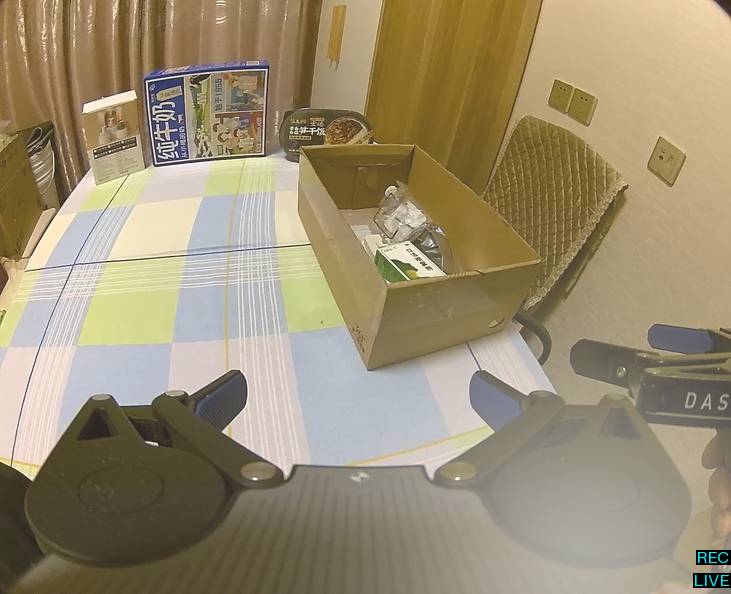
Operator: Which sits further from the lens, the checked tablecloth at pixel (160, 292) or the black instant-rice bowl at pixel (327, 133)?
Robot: The black instant-rice bowl.
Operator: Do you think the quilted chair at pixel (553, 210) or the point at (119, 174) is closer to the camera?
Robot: The point at (119, 174).
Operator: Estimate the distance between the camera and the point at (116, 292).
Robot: 40.3cm.
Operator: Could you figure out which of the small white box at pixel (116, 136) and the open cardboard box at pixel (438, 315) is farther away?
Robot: The small white box.
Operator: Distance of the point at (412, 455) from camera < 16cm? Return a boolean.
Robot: False
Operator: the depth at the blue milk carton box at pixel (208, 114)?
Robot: 62.4cm.
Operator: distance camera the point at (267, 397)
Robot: 33.8cm.
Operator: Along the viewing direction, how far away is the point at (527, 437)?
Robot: 6.9cm.
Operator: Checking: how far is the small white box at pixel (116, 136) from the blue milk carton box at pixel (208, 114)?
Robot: 21.9cm.
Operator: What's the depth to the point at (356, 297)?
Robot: 36.7cm.
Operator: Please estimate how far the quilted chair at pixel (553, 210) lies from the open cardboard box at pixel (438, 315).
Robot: 66.0cm.
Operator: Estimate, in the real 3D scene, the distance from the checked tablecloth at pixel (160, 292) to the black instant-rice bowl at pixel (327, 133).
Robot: 50.0cm.
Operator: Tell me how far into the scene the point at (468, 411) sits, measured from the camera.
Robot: 35.5cm.
